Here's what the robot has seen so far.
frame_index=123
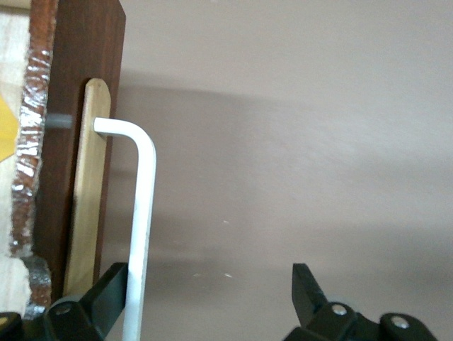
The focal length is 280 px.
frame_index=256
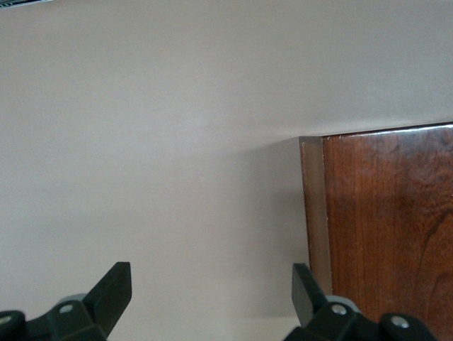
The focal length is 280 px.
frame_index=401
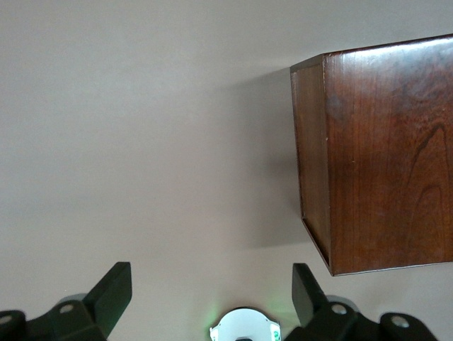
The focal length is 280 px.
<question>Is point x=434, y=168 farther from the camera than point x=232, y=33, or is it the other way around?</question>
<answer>Point x=232, y=33</answer>
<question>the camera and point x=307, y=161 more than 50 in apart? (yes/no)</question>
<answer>No</answer>
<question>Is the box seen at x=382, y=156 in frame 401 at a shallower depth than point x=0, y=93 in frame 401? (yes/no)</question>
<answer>Yes</answer>
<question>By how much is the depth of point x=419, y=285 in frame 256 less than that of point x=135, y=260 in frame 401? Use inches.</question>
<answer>12.4 in</answer>
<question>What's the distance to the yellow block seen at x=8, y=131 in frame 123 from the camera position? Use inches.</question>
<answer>7.1 in</answer>
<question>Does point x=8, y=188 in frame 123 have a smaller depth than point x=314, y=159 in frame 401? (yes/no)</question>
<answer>Yes</answer>
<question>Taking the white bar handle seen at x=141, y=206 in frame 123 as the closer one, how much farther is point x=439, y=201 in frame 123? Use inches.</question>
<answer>6.0 in</answer>
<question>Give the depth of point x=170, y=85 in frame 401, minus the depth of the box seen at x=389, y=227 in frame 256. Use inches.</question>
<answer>8.0 in</answer>
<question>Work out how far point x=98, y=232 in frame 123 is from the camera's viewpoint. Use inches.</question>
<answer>6.7 in</answer>
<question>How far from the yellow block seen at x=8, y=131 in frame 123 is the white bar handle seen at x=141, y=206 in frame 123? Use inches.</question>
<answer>4.7 in</answer>
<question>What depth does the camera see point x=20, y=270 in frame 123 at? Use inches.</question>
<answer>6.7 in</answer>
